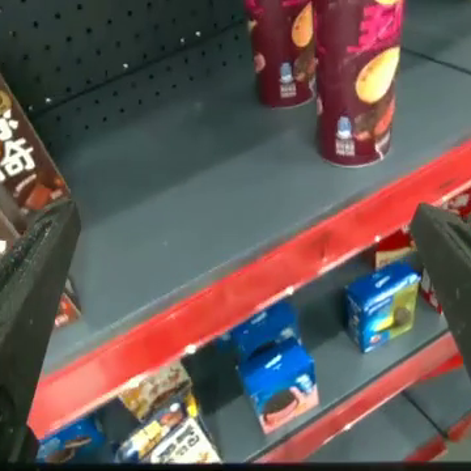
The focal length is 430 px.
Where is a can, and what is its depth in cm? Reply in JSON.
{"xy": [359, 24], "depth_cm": 29.9}
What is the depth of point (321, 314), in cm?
75.5
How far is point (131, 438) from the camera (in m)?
0.521
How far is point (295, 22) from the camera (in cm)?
41.5
